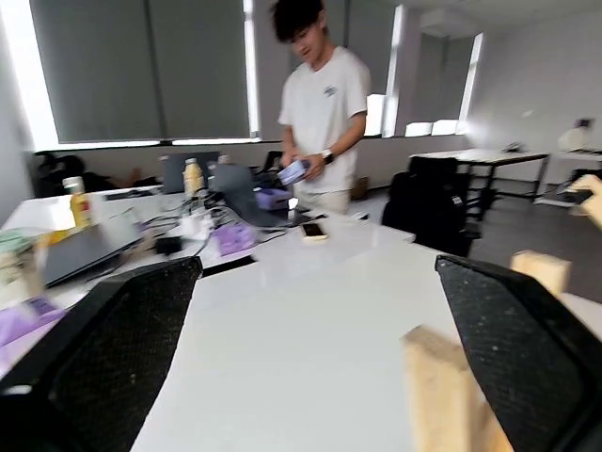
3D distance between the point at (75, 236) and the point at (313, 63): 107.9 cm.
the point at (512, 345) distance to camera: 6.4 cm.
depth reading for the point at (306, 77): 125.6 cm.
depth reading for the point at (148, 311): 7.0 cm.
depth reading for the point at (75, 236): 82.7 cm.
